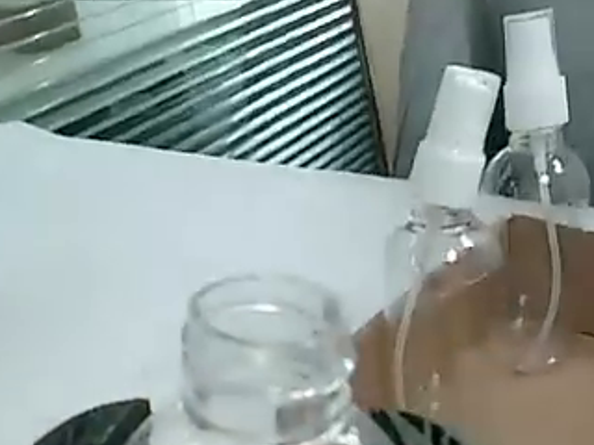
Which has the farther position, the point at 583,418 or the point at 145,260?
the point at 145,260

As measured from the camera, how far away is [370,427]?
4.43 inches

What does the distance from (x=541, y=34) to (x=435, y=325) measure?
4.98 inches

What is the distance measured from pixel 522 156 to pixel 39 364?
27.8 centimetres

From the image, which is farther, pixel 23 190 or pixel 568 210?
pixel 23 190

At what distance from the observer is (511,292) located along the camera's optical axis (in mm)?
410

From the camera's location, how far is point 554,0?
0.562m

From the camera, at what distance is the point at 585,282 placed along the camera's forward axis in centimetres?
40.6

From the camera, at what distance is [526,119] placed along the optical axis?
13.53 inches

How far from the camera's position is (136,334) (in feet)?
1.555

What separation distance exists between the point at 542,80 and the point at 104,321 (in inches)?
11.17

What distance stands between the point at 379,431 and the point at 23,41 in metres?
0.964

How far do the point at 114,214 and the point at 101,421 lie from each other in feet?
1.699

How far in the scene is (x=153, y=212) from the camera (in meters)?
0.618

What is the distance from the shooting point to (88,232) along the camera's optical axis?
0.594m

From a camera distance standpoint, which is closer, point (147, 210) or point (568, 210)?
point (568, 210)

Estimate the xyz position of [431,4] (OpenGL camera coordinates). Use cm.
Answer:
(9.9, 16.0, -63.4)

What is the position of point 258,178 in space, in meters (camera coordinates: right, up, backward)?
(-0.030, 0.034, -0.658)

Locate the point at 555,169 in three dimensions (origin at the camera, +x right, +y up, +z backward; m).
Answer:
(0.109, 0.022, -0.356)

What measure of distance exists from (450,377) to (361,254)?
0.486ft

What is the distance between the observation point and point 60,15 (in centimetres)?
102.3
